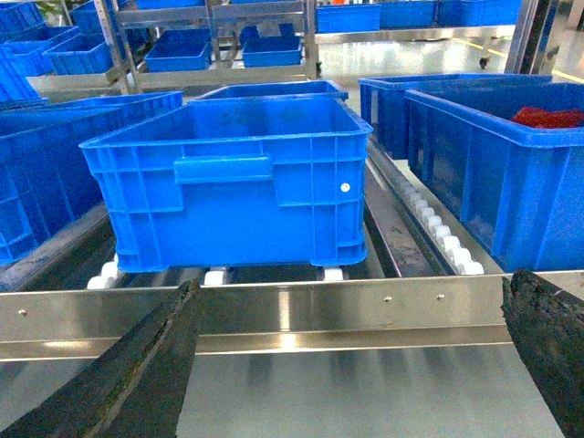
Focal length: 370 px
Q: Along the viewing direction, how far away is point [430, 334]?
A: 17.0 inches.
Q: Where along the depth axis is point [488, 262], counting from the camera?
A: 17.8 inches.
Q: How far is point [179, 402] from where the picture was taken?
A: 3.5 inches.
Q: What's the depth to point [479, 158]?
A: 18.8 inches.
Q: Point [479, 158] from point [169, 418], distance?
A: 19.5 inches.
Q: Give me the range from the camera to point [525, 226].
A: 15.8 inches.
